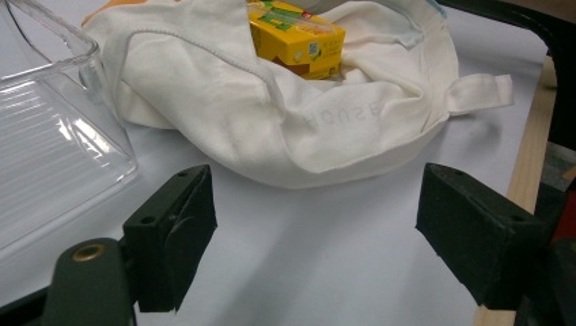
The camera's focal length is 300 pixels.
Question: From where the camera is, is the carton at x=295, y=37 the more distant one compared to the bag at x=285, y=122?
Answer: yep

Question: Camera distance of pixel x=355, y=232?
Answer: 0.167 meters

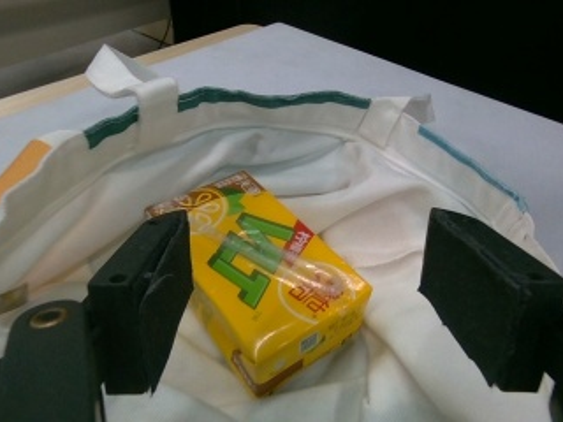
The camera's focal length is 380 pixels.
Question: From where the camera is, is pixel x=157, y=164 the more distant one compared to the carton at x=277, y=282?
Answer: yep

Question: Camera distance of pixel x=55, y=196?
Answer: 0.163 meters

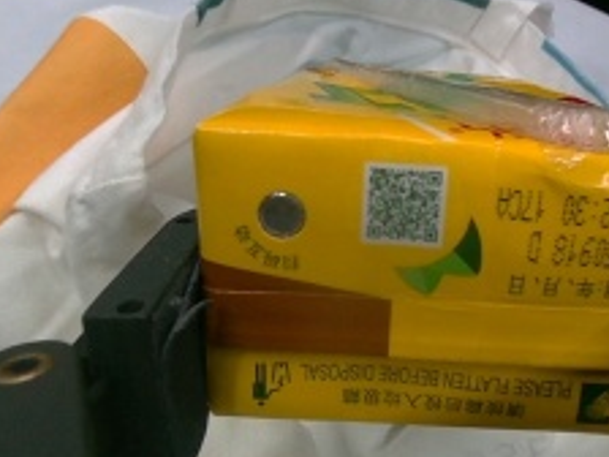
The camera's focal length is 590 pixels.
Question: From where the camera is, is pixel x=232, y=28 the more distant one compared to pixel x=430, y=422?
Answer: yep

Question: Camera distance of the yellow carton at x=447, y=270?
Answer: 0.074 meters

